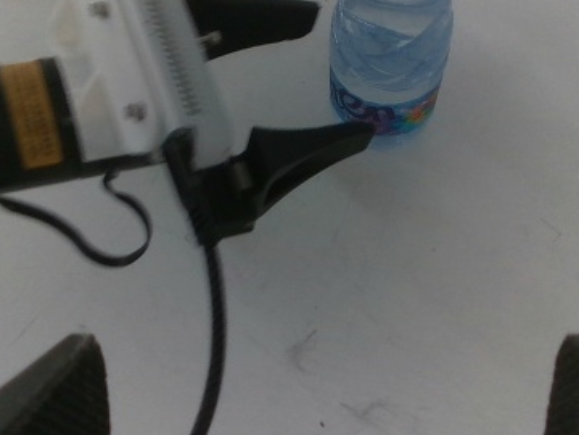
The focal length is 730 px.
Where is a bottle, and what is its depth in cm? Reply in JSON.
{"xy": [393, 44], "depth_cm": 34.6}
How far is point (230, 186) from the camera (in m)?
0.31
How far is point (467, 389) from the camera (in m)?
0.39
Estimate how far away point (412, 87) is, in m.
0.38
